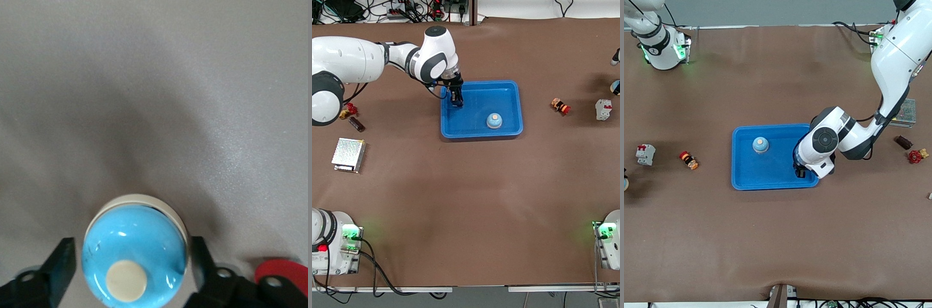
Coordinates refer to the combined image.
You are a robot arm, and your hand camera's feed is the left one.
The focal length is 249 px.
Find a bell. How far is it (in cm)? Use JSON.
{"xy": [135, 247], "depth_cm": 12.1}
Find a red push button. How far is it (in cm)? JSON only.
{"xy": [306, 280], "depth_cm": 13.2}
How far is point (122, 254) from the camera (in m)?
0.12
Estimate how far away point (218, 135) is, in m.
0.14
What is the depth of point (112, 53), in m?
0.14
